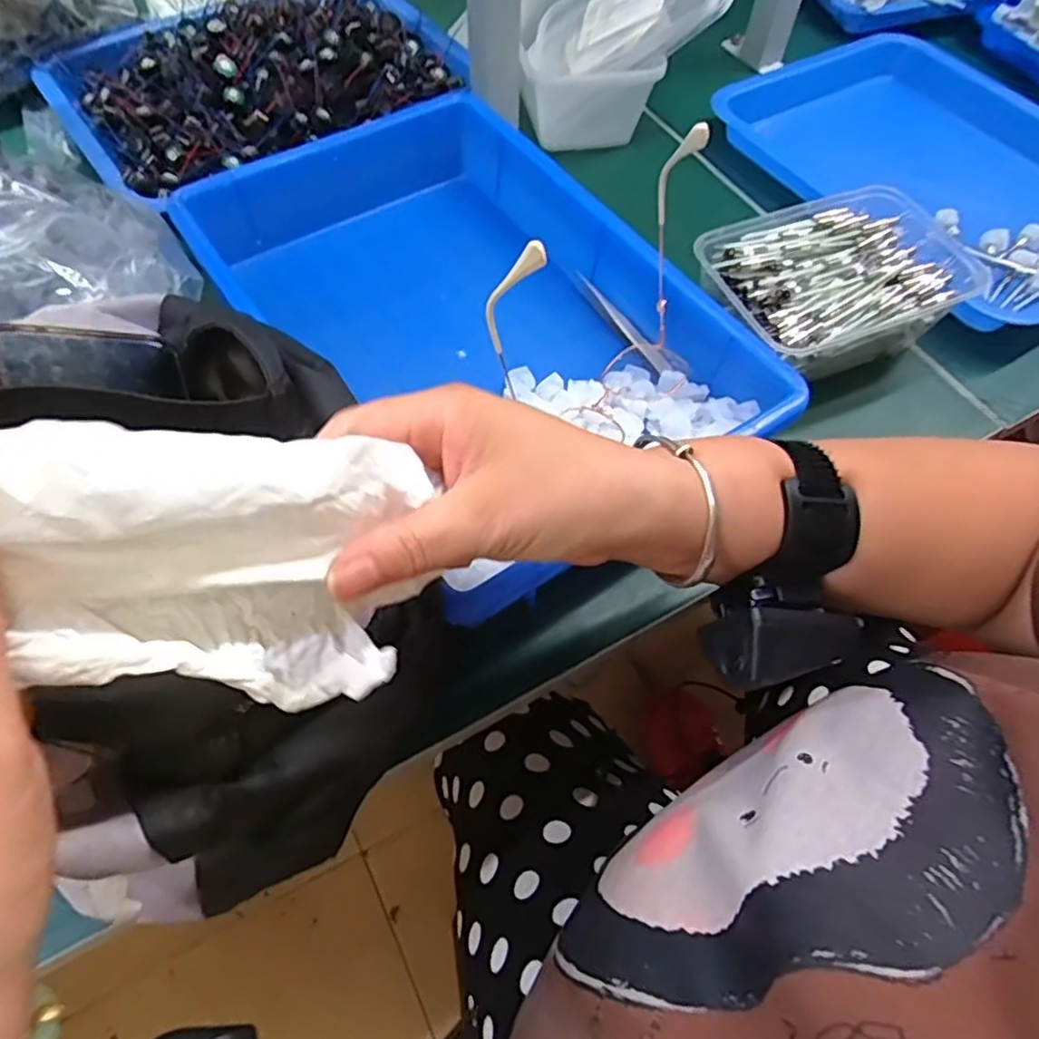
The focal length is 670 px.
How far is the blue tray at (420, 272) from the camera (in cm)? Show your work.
Edges: (170, 200), (808, 398)
Physical size ≈ 44.7 cm
Size in the image = √((808 − 170)² + (398 − 200)²) = 668 px
Depth = focal length × physical size / size in the image = 670 × 44.7 / 668 = 44.8 cm
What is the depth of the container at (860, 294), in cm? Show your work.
Edges: (732, 311), (960, 245)
Physical size ≈ 16.4 cm
Size in the image = √((960 − 732)² + (311 − 245)²) = 237 px
Depth = focal length × physical size / size in the image = 670 × 16.4 / 237 = 46.4 cm
